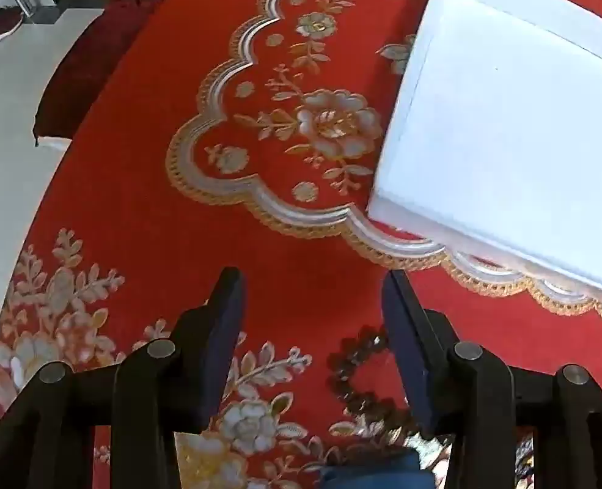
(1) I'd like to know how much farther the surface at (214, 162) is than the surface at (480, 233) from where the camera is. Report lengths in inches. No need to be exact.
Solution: 2 in
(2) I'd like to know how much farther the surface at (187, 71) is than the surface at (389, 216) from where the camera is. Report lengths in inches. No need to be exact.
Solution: 2 in
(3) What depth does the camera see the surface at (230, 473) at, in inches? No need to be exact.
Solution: 6 in
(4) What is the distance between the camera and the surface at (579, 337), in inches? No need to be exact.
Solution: 6 in
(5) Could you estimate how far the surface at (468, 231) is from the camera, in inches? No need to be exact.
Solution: 6 in
